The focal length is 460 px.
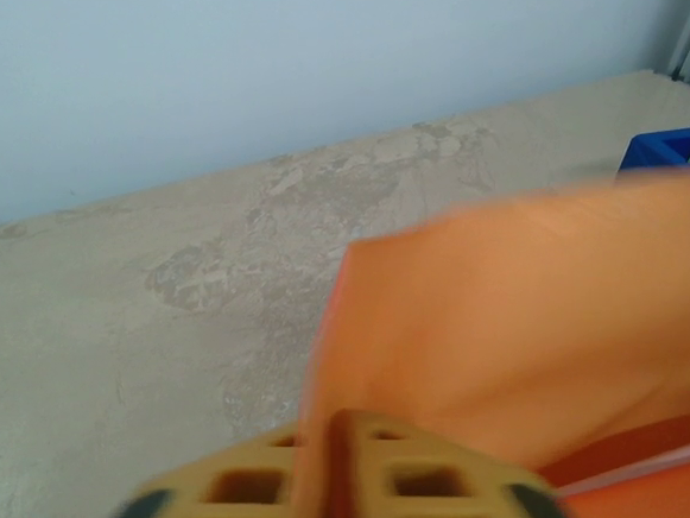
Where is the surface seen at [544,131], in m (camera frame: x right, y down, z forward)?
(0.220, -0.141, 0.517)

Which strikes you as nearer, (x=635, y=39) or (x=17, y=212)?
(x=17, y=212)

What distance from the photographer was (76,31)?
40.7 cm

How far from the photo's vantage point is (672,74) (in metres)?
0.66

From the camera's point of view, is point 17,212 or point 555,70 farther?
point 555,70

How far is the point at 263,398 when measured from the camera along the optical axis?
11.24 inches

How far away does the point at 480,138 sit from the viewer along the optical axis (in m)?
0.51

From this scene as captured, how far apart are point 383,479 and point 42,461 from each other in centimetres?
27.9

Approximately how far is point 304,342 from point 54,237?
27.3 cm

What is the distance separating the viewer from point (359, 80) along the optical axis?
1.778 feet

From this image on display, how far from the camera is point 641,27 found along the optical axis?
2.164 feet

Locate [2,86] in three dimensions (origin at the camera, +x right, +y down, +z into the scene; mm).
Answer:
(-313, -158, 411)

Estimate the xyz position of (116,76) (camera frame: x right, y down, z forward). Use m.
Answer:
(-0.222, -0.177, 0.442)

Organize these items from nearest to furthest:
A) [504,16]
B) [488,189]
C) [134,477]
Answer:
1. [134,477]
2. [488,189]
3. [504,16]

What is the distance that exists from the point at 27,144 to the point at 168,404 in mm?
334

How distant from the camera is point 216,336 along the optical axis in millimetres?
323

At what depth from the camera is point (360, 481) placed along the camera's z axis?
65mm

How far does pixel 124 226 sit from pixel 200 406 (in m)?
0.22

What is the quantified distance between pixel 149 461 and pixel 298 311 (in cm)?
13.5

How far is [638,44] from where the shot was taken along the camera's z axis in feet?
2.21

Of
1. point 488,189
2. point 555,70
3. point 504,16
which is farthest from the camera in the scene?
point 555,70

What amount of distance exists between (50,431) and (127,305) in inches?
4.06

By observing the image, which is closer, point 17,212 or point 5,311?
point 5,311
